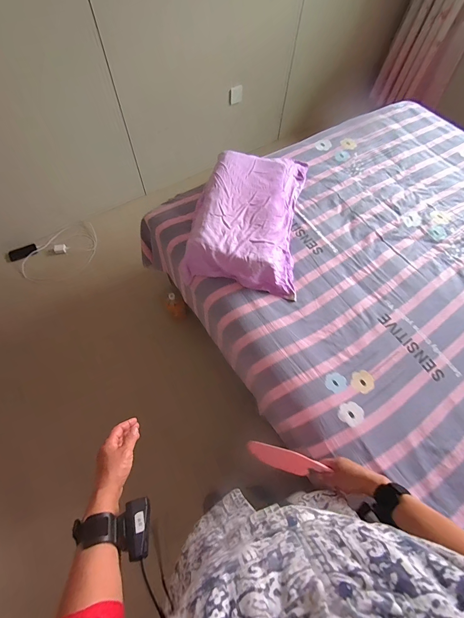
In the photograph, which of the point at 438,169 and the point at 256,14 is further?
the point at 256,14

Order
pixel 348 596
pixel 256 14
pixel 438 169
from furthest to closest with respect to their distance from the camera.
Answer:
pixel 256 14 → pixel 438 169 → pixel 348 596

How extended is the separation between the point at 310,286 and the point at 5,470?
1.76 meters

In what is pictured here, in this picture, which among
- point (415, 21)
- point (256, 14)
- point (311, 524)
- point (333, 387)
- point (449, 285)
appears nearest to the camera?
point (311, 524)

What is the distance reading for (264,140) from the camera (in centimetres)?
201.4

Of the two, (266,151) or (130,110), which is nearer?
(130,110)

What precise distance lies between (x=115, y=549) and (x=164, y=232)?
100.2cm

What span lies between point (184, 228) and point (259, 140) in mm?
1304

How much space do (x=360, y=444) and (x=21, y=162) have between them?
2157 mm

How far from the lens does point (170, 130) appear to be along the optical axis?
1748 millimetres

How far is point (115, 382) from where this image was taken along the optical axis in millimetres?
1922

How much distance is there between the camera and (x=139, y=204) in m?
1.75

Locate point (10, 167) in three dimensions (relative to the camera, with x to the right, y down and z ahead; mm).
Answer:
(-1253, -805, 1559)

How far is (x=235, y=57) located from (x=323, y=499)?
208.9cm

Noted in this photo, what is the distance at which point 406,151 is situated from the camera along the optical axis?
131.1 cm

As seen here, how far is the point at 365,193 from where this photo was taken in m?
1.20

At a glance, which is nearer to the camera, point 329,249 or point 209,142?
point 329,249

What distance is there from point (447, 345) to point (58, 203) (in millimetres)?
2213

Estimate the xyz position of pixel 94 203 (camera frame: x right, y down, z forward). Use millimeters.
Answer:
(-993, -762, 1988)

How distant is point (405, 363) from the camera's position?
893mm

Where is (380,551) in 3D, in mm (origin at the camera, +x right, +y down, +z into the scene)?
(128, 208, 236)

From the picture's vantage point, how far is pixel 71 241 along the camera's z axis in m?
1.59

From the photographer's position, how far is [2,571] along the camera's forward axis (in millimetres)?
1224
